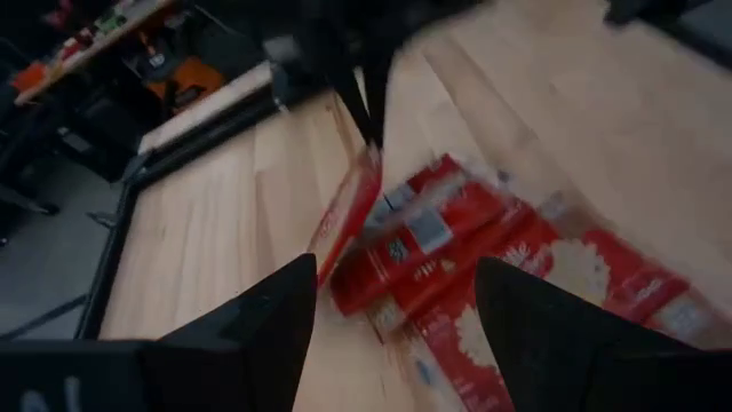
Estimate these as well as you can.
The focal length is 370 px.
the spot at pixel (235, 330) z-depth = 6 cm
closer to viewer the spot at pixel (32, 89) vs the spot at pixel (34, 168) = the spot at pixel (32, 89)
camera range to the spot at pixel (172, 30) = 260 cm
camera-to-spot at pixel (634, 102) distance = 33 cm
